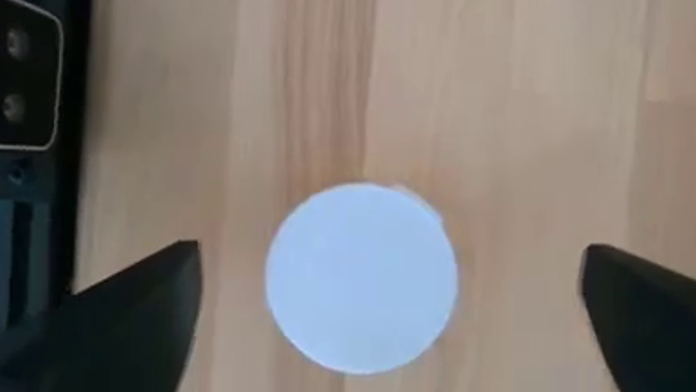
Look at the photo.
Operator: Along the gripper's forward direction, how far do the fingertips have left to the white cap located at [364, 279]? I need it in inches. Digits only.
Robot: 0.9
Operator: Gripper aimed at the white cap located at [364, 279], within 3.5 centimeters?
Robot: yes
